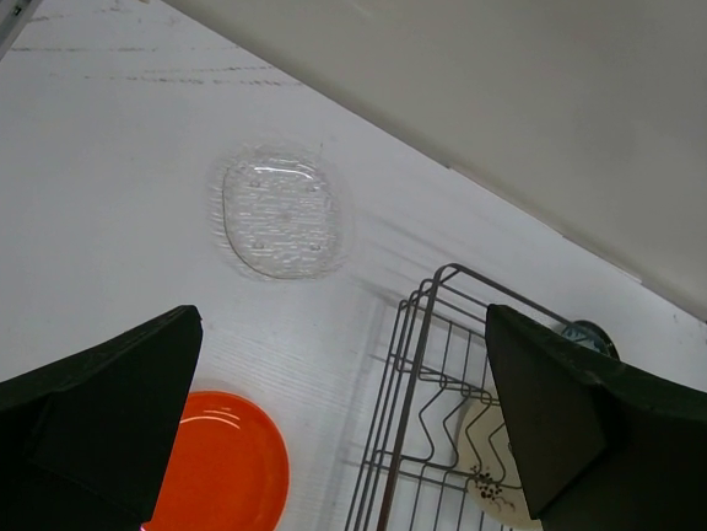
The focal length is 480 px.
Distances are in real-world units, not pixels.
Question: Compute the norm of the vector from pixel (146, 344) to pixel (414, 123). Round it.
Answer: 53 centimetres

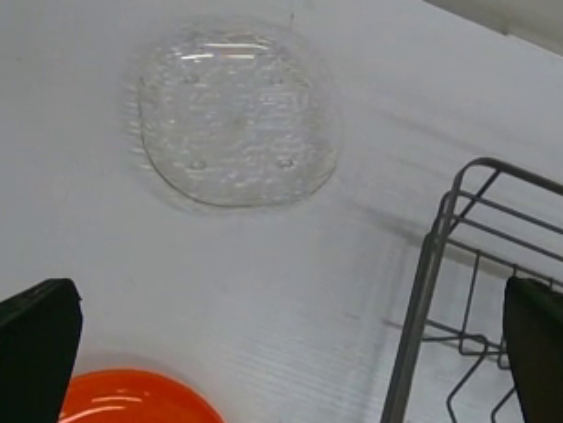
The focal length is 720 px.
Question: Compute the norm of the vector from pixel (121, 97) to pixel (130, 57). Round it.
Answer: 3 centimetres

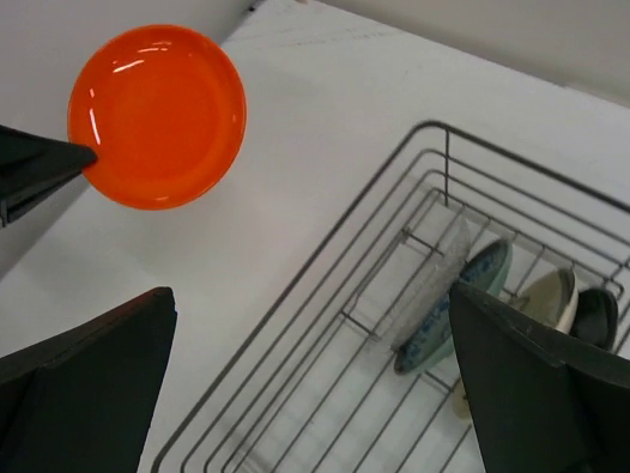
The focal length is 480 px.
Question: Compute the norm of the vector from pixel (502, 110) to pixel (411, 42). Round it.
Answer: 17 centimetres

